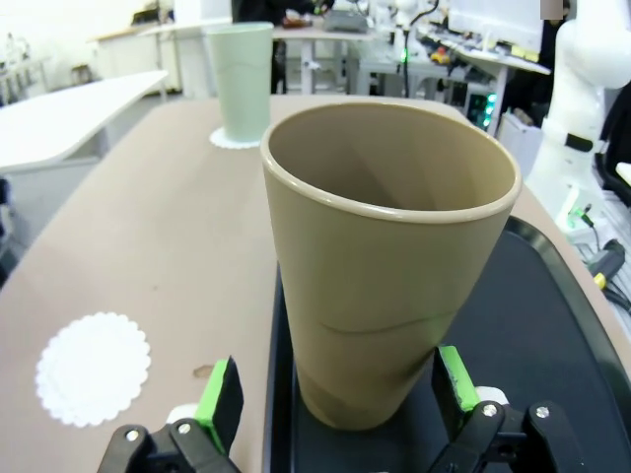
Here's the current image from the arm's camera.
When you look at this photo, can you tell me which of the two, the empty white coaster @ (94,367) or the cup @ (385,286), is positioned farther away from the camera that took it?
the empty white coaster
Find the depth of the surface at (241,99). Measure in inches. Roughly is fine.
about 17 in
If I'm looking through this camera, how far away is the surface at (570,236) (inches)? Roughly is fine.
about 21 in
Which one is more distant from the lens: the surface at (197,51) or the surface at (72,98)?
the surface at (197,51)
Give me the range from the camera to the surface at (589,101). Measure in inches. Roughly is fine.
about 17 in
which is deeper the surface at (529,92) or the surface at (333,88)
the surface at (333,88)
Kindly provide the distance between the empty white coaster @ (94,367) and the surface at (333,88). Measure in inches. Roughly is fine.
about 143 in
